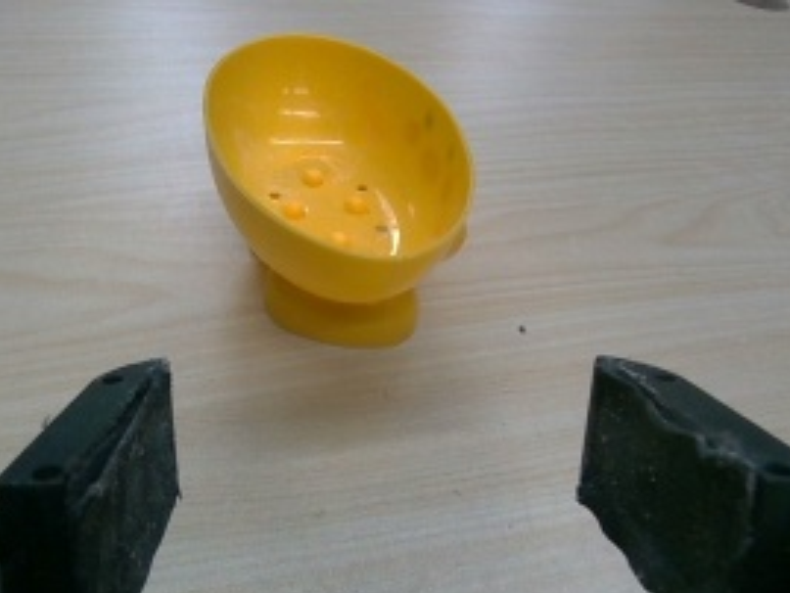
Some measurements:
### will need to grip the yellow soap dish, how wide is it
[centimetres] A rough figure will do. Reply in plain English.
A gripper closing on the yellow soap dish needs an opening of about 7 cm.

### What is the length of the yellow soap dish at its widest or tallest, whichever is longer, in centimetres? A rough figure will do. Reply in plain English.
The length of the yellow soap dish is about 10 cm.

